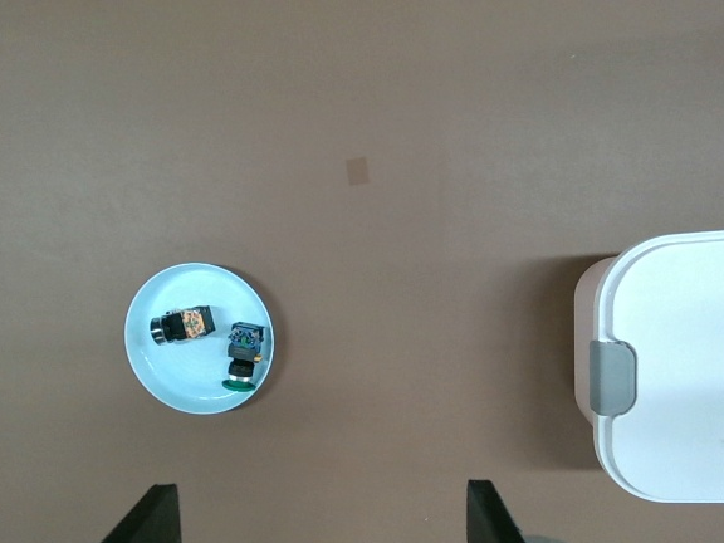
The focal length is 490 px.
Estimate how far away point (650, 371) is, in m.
0.41
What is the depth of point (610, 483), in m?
0.58
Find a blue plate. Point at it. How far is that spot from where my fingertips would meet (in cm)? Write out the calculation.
Where the fingertips would meet: at (326, 491), depth ≈ 16.4 cm
Blue plate: at (181, 373), depth ≈ 61.0 cm
Forward = object depth - fingertip depth = 61.0 - 16.4 = 44.6 cm
Right of the fingertips ≈ -21.0 cm
Down from the fingertips ≈ 2.2 cm
Distance = √(forward² + right² + down²) = √(44.6² + (-21.0)² + 2.2²) = 49.3 cm
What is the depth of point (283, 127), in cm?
56.4
